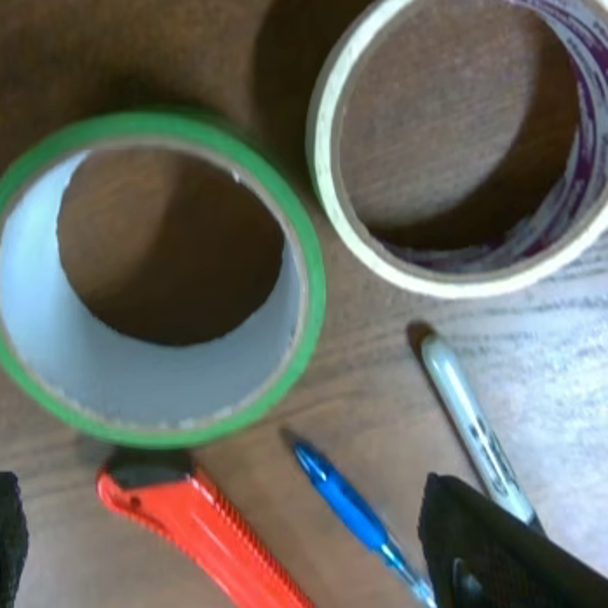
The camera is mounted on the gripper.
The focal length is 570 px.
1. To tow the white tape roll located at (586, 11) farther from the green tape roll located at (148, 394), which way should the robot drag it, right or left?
right
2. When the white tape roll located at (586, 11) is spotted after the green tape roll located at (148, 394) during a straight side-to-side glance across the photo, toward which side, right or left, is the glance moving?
right
